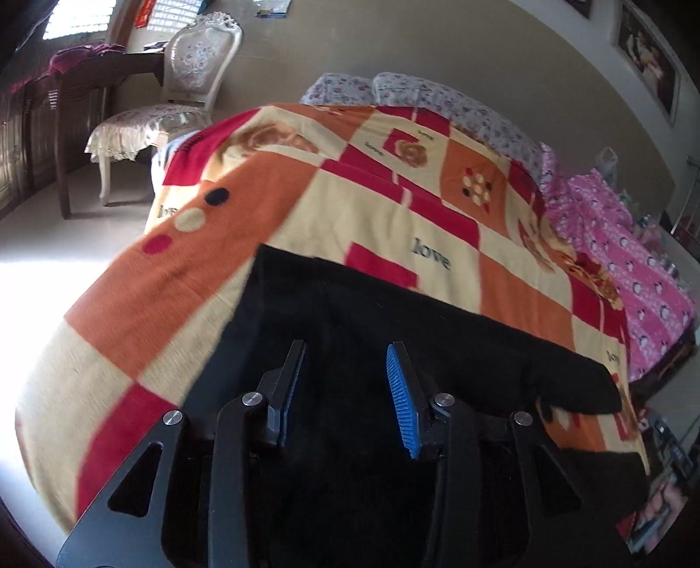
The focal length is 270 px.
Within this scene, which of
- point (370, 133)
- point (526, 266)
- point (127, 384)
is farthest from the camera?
point (370, 133)

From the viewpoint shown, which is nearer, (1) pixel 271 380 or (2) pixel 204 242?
(1) pixel 271 380

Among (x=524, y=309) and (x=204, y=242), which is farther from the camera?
(x=524, y=309)

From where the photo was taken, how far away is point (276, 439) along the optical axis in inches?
2.58

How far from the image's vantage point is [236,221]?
269 mm

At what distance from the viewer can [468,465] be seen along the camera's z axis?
0.050m

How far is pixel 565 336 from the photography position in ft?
1.114

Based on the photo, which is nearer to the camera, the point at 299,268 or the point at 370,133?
the point at 299,268

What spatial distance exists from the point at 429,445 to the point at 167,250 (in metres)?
0.252

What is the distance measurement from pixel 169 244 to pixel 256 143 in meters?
0.385

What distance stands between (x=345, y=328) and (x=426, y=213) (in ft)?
0.848

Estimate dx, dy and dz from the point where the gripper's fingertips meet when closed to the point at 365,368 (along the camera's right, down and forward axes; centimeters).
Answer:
(1.2, 1.7, 3.1)

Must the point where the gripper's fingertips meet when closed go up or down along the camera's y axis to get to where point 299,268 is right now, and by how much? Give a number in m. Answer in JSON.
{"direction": "up", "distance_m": 0.048}

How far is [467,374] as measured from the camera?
0.587 ft

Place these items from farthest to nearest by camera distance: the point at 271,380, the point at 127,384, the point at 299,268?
the point at 299,268 → the point at 127,384 → the point at 271,380

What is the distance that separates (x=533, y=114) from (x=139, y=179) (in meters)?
2.212

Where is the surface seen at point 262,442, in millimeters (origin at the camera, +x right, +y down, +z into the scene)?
(-24, 45, 64)

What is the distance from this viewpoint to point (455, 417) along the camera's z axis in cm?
6.8

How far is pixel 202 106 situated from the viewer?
3.301ft

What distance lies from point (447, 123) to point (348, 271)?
0.899 meters

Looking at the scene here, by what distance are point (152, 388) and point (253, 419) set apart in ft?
0.351

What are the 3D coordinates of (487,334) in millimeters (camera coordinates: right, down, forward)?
(139, 49, 238)

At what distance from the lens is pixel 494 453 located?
62 mm

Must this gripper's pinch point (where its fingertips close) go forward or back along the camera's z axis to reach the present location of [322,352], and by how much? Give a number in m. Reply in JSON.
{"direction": "forward", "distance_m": 0.031}

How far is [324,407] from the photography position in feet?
0.464

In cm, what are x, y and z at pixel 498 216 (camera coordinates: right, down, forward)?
(46.7, -21.2, 71.2)

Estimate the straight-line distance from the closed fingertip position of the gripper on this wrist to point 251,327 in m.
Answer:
0.070
